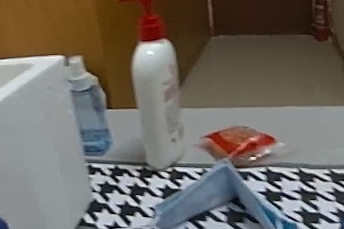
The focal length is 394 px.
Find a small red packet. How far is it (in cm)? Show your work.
Position in the image: (239, 143)
Endpoints: (203, 136), (271, 152)
Span in pixels = sqrt((271 - 203)^2 + (152 - 136)^2) = 70 px
Actual span: about 8.4 cm
Distance from the camera = focal length * actual span / span in pixels = 394 * 8.4 / 70 = 47.3 cm
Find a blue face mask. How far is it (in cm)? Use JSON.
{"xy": [223, 194], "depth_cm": 37.5}
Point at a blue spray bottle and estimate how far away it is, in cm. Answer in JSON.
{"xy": [86, 111], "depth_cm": 48.3}
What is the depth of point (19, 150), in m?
0.279
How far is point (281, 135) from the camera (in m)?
0.492
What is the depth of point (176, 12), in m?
2.649
